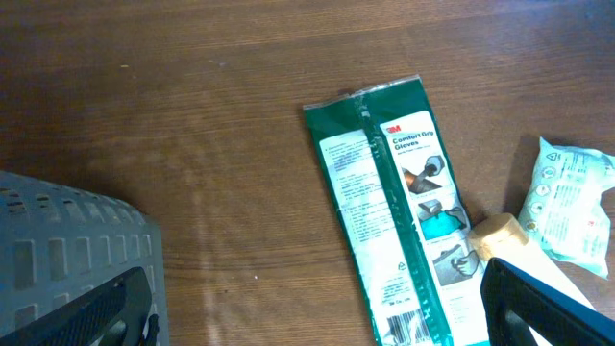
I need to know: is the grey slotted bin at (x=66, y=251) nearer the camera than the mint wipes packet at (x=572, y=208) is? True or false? true
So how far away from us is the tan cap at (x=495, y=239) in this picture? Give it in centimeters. 29.5 cm
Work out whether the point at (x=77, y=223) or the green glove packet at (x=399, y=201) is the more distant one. the green glove packet at (x=399, y=201)
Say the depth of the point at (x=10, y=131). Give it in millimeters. 394 mm
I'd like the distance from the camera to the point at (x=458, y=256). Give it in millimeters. 320 mm
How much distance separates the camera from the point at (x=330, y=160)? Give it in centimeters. 34.7 cm
